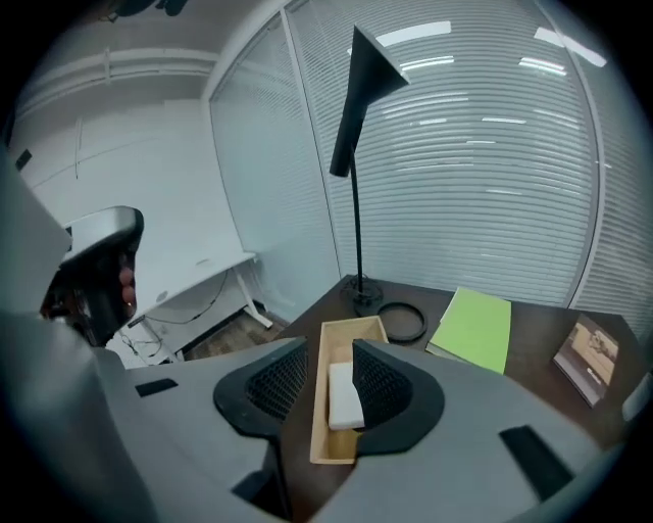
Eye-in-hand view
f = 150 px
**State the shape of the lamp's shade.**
cone-shaped

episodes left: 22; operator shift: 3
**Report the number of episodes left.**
22 episodes

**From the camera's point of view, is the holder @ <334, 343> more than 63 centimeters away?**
no

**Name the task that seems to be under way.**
gripping a white object in a box

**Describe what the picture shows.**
A gripper reaches into a light wooden box holding a white object on a dark table, with a black lamp, a green book or pad and another book nearby, in front of a glass wall with blinds.

